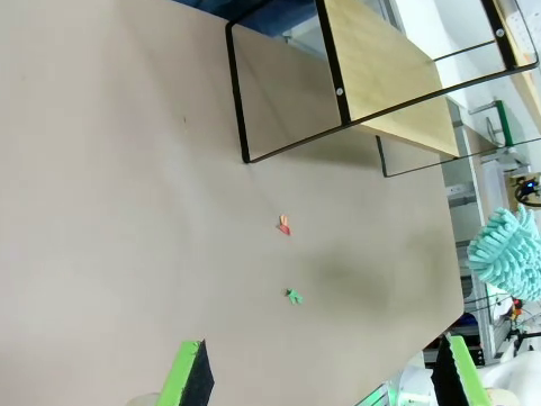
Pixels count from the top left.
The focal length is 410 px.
Q: what is distance of the spot at 131,359 to the camera
A: 14 in
B: 9 in
C: 6 in
A: A
Q: Work out how much farther the spot at 398,149 lies from the camera than the spot at 420,75 does.
A: 22 in
B: 5 in
C: 10 in
A: C
Q: Check which of the spot at 64,372 and the spot at 349,23 is farther from the camera.
A: the spot at 349,23
B: the spot at 64,372
A: A
